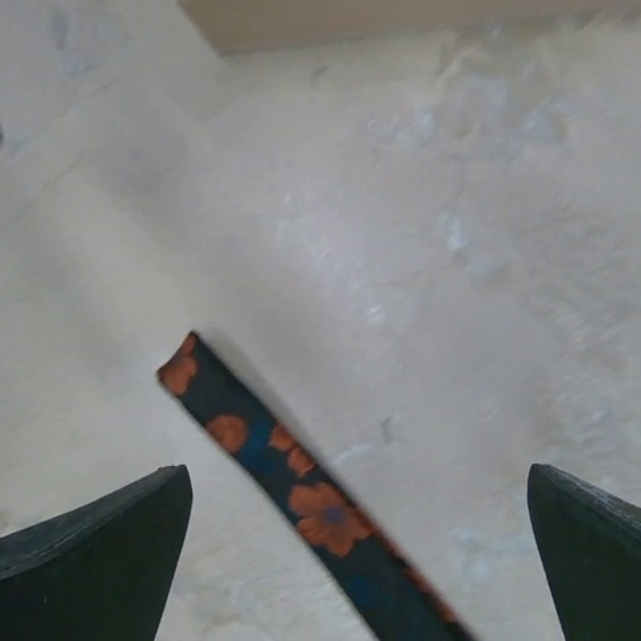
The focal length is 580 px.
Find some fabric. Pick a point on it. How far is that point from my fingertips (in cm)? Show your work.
Where the fingertips would meet: pixel (355, 471), depth ≈ 14.6 cm
Fabric: pixel (394, 600), depth ≈ 29.1 cm
Forward = object depth − fingertip depth = 29.1 − 14.6 = 14.5 cm
Right of the fingertips ≈ 1.8 cm
Down from the fingertips ≈ 10.1 cm
Straight-line distance = √(forward² + right² + down²) = √(14.5² + 1.8² + 10.1²) = 17.8 cm
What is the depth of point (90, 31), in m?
0.423
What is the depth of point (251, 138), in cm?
37.3
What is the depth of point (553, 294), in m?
0.310
